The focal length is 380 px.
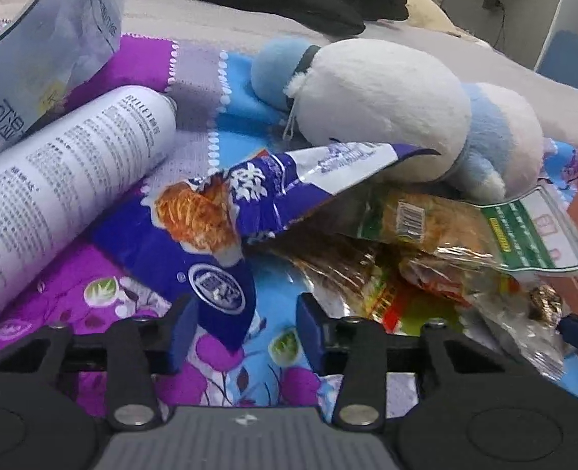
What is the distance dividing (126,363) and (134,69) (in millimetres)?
230

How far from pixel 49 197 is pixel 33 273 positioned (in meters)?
0.03

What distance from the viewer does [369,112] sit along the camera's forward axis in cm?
22.5

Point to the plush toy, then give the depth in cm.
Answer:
(381, 111), 22.2 cm

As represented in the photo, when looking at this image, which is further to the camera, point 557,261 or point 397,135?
point 397,135

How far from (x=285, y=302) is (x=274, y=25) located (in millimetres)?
382

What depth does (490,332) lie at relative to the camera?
201mm

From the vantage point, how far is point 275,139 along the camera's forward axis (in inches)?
11.46

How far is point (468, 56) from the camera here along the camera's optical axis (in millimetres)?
635

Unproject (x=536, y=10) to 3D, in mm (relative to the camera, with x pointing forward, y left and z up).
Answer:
(1408, -1329, 1111)

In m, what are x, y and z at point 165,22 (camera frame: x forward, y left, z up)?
(0.319, 0.117, 0.208)

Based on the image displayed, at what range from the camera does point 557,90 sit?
29.32 inches

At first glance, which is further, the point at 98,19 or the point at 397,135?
the point at 397,135

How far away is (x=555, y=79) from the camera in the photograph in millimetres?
1410

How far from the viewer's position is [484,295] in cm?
19.7

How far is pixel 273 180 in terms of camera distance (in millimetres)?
170

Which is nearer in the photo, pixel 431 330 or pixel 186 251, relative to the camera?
pixel 431 330

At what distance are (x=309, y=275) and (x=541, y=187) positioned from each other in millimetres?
203
